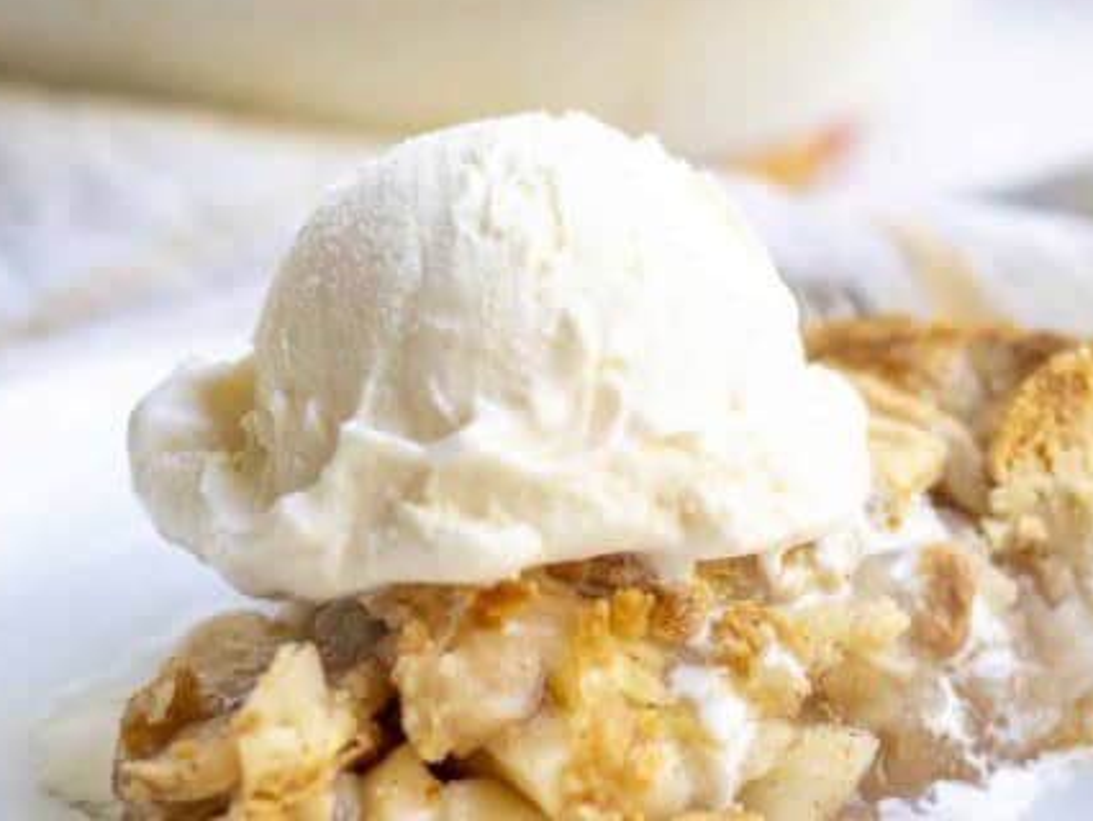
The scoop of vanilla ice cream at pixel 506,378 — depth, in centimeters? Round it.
35 cm.
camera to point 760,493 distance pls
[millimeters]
346 mm.
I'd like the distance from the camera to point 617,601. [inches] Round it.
13 in.
